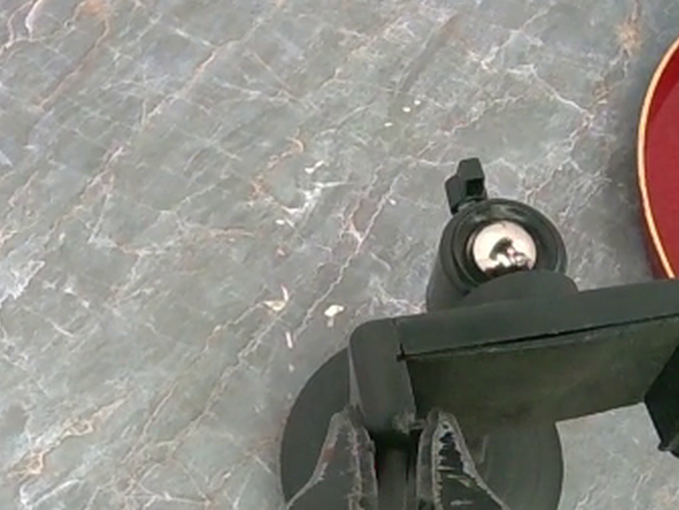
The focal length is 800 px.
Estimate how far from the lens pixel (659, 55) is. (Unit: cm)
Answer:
42.5 cm
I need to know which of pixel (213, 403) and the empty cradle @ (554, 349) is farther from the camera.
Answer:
pixel (213, 403)
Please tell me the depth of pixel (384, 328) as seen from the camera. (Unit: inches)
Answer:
5.4 in
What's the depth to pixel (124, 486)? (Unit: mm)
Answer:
311 mm
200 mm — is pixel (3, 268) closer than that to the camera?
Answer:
nope
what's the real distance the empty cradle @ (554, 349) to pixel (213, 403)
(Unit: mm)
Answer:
216 mm
